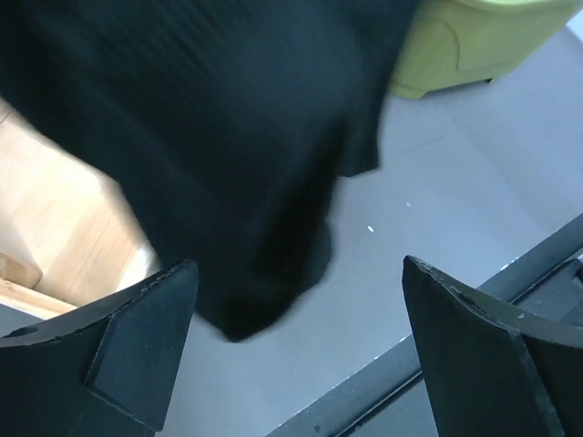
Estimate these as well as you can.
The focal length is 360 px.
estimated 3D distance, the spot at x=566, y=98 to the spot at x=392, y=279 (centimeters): 44.2
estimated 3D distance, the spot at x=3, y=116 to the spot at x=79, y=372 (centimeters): 42.1
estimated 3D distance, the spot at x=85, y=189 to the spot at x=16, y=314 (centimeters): 12.9
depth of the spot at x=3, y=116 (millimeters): 369
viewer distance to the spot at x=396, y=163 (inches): 17.8
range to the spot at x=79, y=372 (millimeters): 71
